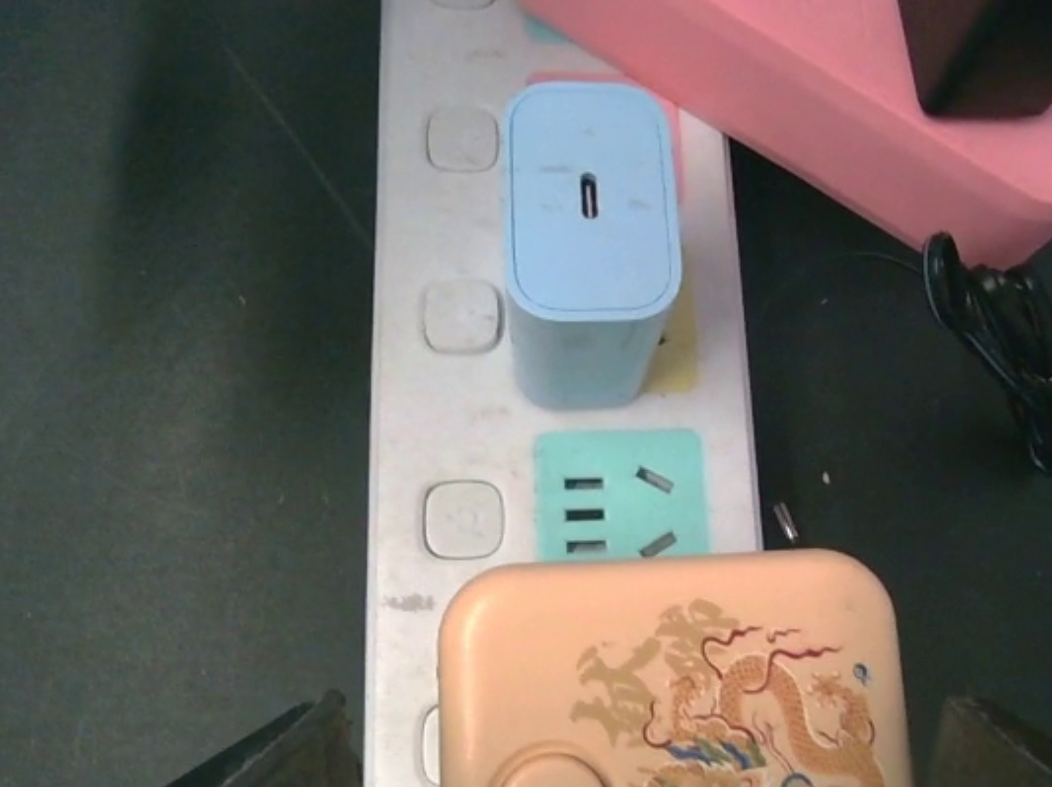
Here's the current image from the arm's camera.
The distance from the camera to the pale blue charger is 11.8 cm.
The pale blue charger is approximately 2.7 cm in width.
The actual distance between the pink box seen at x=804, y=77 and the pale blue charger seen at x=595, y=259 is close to 6.2 cm.
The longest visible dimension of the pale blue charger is 5.6 cm.
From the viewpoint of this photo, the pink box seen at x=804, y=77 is 14.3 cm away.
